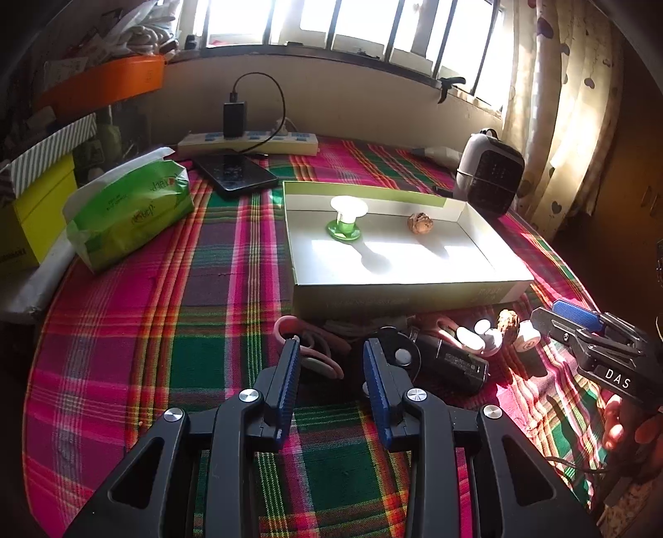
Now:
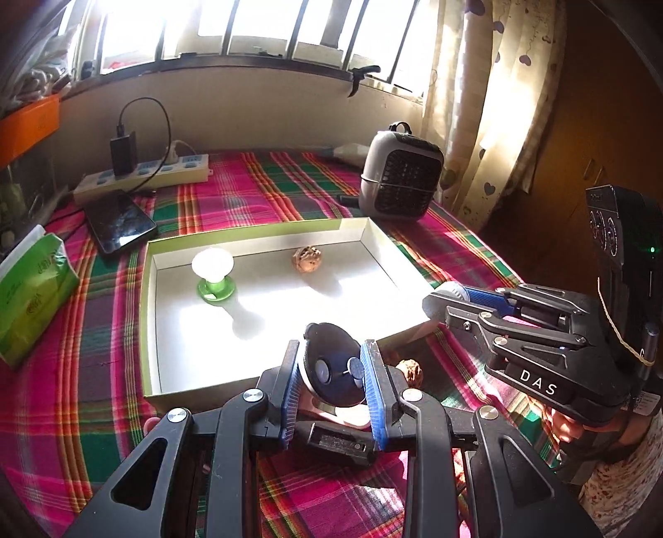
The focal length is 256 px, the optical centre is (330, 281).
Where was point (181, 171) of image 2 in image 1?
[293, 142]
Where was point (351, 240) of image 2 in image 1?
[449, 220]
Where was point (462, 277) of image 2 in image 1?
[537, 270]
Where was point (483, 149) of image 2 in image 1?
[552, 167]
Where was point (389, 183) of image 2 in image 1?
[481, 178]
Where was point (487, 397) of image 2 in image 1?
[559, 364]
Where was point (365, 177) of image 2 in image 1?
[461, 170]
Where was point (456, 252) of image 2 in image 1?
[530, 250]
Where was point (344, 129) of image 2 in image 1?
[433, 133]
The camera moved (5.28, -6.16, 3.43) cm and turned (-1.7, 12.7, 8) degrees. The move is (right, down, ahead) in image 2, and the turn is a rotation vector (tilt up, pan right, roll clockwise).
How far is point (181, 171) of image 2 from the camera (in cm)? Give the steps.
Same point in image 1: (293, 142)
Lens distortion: too large to triangulate
Estimated depth: about 32.3 cm
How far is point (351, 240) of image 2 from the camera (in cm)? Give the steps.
Same point in image 1: (449, 220)
Lens distortion: too large to triangulate
Estimated depth: about 30.7 cm
